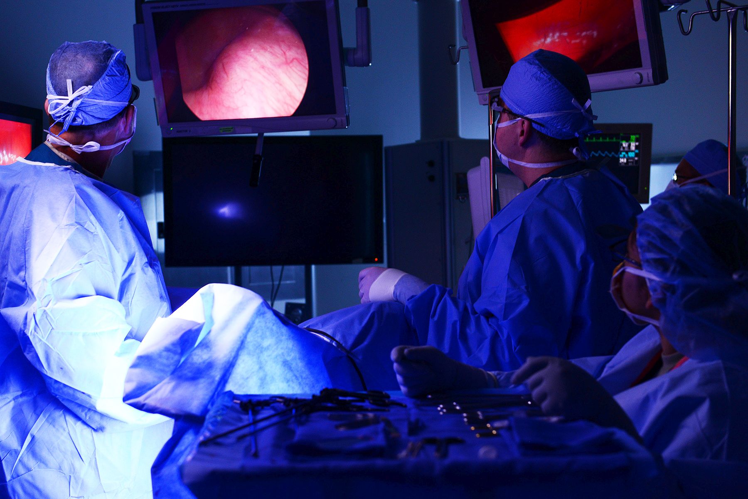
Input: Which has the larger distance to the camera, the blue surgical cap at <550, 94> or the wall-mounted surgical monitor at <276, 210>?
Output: wall-mounted surgical monitor
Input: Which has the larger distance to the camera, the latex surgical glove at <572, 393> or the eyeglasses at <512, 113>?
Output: eyeglasses
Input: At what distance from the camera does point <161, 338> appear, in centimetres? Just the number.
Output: 177.6
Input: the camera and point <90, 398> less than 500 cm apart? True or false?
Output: true
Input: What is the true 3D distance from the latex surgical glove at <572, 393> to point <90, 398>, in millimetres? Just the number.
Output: 1010
